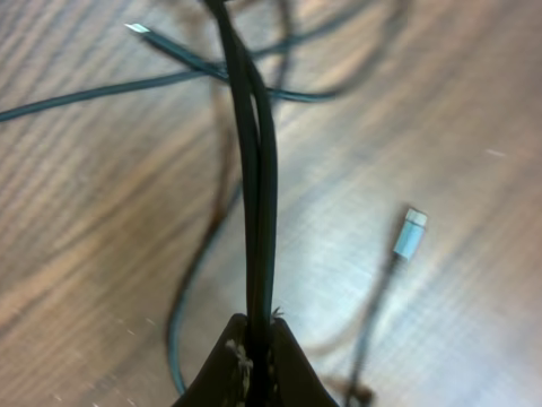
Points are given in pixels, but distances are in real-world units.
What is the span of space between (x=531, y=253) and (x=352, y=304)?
0.13 m

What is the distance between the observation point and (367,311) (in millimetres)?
235

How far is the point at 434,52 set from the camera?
0.20 m

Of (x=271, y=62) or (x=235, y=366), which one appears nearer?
(x=235, y=366)

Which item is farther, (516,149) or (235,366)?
(516,149)

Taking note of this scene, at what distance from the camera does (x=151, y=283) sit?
0.678ft

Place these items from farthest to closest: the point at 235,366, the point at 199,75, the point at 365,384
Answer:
the point at 365,384, the point at 199,75, the point at 235,366

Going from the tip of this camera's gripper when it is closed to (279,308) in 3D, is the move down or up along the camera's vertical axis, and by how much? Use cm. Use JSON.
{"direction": "down", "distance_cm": 3.0}

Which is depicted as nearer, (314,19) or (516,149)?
(314,19)

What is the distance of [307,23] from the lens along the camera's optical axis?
0.19 metres

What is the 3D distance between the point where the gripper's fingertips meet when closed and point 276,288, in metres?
0.13

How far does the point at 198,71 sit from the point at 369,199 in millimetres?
119

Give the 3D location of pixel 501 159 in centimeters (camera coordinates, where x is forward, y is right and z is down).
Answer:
(22.6, 14.2, -2.7)

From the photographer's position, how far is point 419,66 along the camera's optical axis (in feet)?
0.67

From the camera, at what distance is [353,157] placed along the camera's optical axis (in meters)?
0.21

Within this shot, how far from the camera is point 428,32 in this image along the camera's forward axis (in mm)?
200

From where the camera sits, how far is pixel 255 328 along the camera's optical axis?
0.09 metres

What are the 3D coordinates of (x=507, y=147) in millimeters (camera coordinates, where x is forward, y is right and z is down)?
(225, 144, -34)

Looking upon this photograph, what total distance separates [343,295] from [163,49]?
0.569ft

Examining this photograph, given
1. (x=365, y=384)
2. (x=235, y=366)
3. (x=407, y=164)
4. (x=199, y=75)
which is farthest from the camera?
(x=365, y=384)

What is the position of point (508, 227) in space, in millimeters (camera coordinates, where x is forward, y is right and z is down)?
(239, 154, 16)

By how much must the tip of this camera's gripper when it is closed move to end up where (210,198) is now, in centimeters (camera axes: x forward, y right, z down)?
(10.6, -3.0, -3.7)

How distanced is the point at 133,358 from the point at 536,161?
275 mm

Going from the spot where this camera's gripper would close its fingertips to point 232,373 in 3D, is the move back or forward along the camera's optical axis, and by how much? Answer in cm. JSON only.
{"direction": "back", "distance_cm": 3.1}

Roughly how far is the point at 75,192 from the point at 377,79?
0.17m

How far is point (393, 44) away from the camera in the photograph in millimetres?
199

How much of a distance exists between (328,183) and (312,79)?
0.06m
